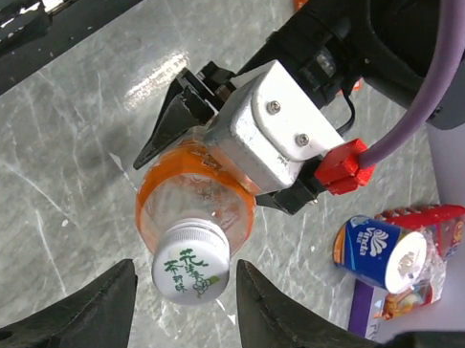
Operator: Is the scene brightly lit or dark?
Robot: Brightly lit.
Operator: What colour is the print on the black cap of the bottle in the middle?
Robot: The cap is white, with green print.
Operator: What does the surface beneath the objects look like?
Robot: Grey, with a marble-like pattern.
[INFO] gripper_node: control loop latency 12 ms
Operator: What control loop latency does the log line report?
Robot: The log line reports a control loop latency of 12 ms.
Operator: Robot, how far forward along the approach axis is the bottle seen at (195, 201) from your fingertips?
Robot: Approx. 3.3 centimeters
